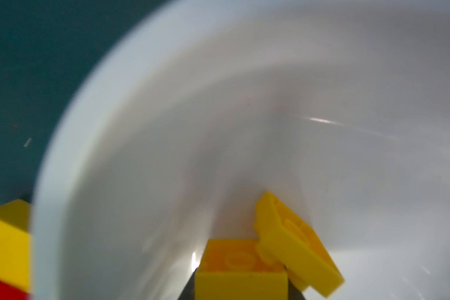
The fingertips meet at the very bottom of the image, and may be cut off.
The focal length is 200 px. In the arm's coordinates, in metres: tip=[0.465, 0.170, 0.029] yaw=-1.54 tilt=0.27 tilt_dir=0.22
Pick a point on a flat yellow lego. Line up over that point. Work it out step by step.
Flat yellow lego: pixel (297, 242)
Going straight down, the gripper lands at: (233, 276)
Error right in the picture: about 0.022 m
Error up in the picture: about 0.031 m
Picture right, in the arm's axes = (cos(yaw), sin(yaw)) = (cos(-1.54), sin(-1.54)) = (0.031, -1.000)
Picture up, in the arm's axes = (-sin(yaw), cos(yaw)) = (1.000, 0.031)
Move = error right * picture right + error up * picture up = 0.022 * (0.031, -1.000) + 0.031 * (1.000, 0.031) = (0.032, -0.021) m
Goal = tip + move = (0.465, 0.170) + (0.032, -0.021) = (0.497, 0.149) m
Distance to move = sqrt(0.032^2 + (-0.021)^2) = 0.038 m
Lined up already (within 0.02 m)? 0.038 >= 0.02, so no
